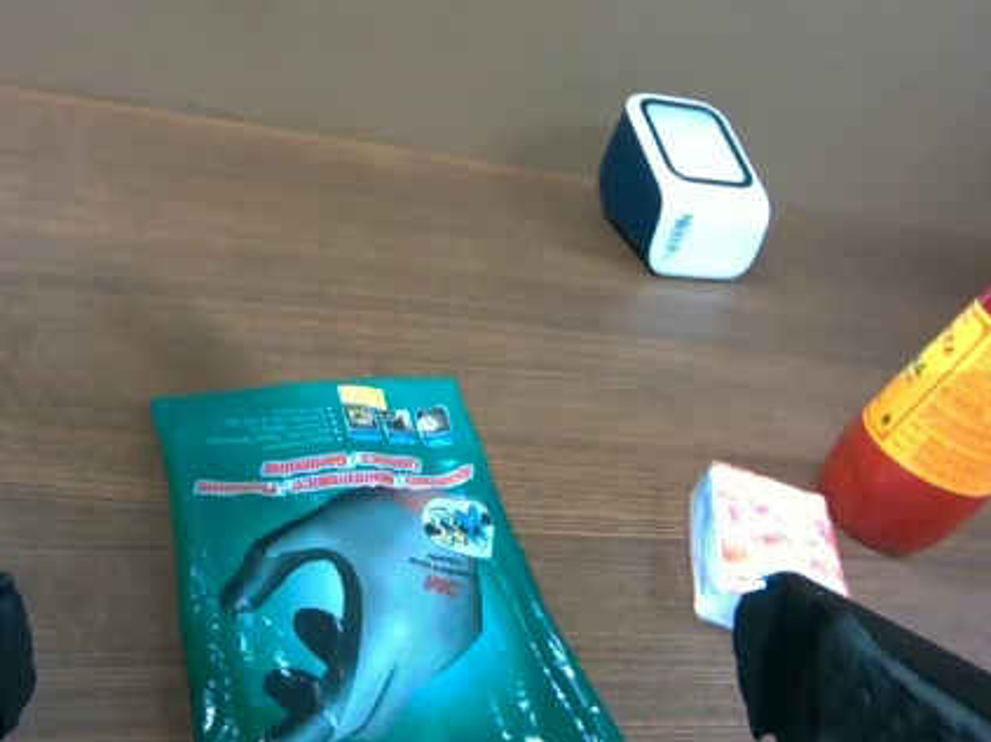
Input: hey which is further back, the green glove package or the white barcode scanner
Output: white barcode scanner
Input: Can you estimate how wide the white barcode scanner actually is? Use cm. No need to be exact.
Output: 11
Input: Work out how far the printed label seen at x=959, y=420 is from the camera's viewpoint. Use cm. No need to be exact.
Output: 31
